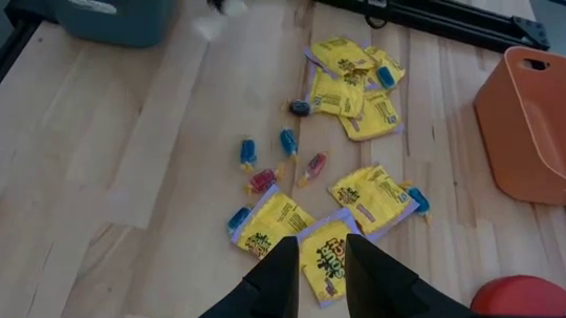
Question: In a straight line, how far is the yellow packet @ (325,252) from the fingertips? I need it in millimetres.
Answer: 240mm

